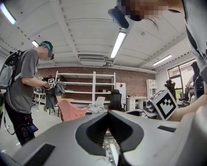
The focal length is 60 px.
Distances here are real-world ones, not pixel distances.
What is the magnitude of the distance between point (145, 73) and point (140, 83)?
98.1cm

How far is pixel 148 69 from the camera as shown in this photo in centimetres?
349.3

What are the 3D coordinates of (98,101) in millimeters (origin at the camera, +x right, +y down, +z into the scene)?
(-220, 729, 2213)

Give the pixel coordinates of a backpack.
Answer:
(5,73)

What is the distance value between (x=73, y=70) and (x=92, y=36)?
7.374 ft

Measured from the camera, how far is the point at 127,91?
10.559ft

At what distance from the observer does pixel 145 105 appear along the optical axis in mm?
179

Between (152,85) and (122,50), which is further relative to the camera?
(152,85)

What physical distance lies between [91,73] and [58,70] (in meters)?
2.192

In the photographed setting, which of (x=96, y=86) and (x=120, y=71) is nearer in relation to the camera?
(x=96, y=86)

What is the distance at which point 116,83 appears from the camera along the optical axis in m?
2.648

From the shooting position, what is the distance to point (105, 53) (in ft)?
8.116

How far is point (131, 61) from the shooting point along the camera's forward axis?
309.6cm

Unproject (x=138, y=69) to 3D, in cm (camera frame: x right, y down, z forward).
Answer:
(219.3, -89.1, 320.0)

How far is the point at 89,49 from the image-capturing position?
2.256 meters

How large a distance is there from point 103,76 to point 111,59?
105.3cm

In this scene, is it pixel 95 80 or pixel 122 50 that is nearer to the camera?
pixel 122 50

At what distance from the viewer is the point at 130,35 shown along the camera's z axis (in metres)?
1.429
